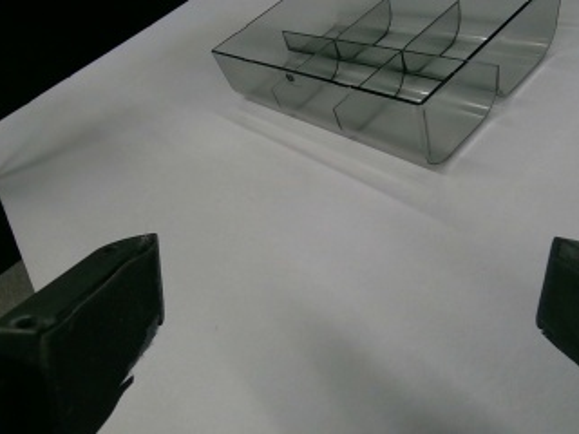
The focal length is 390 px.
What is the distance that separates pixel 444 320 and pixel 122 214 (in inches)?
8.74

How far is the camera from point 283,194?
0.231 meters

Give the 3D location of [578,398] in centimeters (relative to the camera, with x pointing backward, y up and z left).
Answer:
(-12.0, -5.8, -9.2)

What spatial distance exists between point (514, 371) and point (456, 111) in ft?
0.382

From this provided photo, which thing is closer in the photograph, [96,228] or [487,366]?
[487,366]

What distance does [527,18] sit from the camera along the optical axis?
0.189 m

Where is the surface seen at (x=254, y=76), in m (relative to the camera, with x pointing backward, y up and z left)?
(-0.264, 0.094, 0.023)

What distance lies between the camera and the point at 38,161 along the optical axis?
1.273ft

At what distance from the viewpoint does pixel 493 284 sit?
0.153 meters

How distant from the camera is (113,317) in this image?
0.229 ft

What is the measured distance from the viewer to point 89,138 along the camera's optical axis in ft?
1.243

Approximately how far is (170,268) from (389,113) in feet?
0.478

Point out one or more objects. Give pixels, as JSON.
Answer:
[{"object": "box", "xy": [388, 62]}]

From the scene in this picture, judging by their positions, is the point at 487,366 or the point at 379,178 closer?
the point at 487,366

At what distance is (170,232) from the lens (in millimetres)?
247

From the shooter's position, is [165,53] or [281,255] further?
[165,53]

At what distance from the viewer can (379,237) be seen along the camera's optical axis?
187 mm

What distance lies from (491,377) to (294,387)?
74 millimetres
